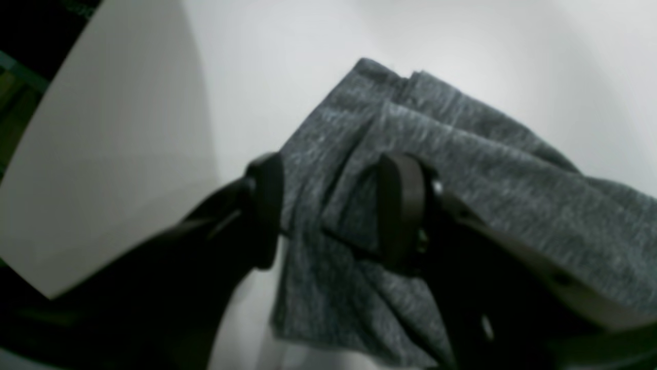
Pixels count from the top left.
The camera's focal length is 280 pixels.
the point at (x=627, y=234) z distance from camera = 137 mm
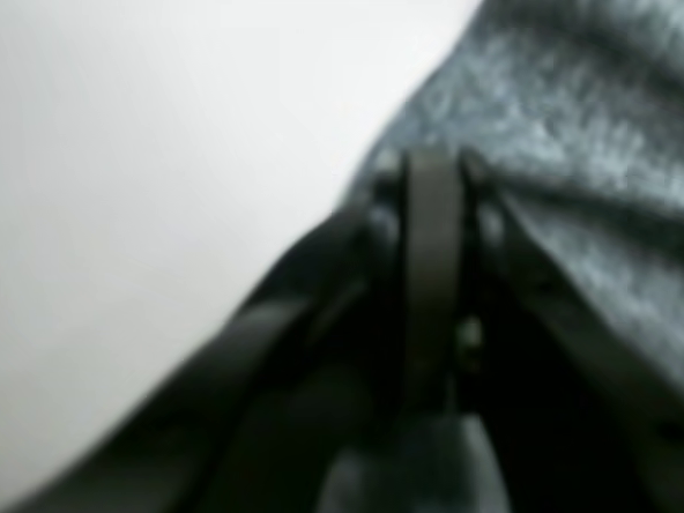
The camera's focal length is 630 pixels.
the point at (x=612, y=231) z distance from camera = 118 mm
